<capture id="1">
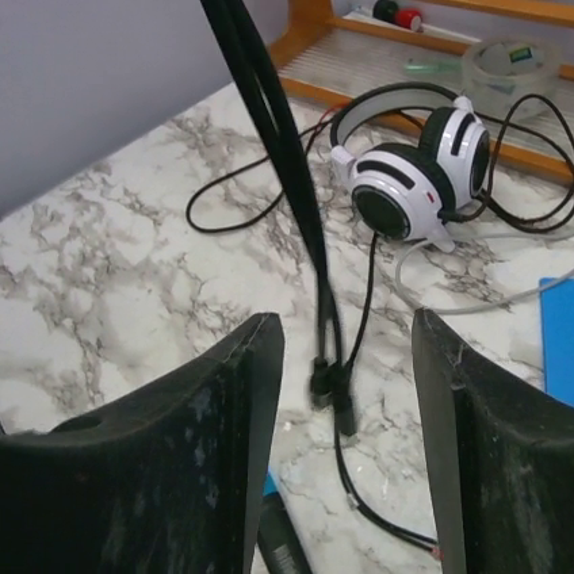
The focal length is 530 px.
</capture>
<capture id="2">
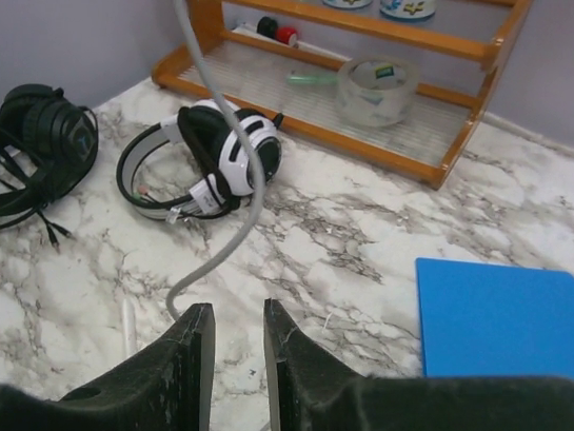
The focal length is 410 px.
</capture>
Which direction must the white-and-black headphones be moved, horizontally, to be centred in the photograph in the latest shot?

right

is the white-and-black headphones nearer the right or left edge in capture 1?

right

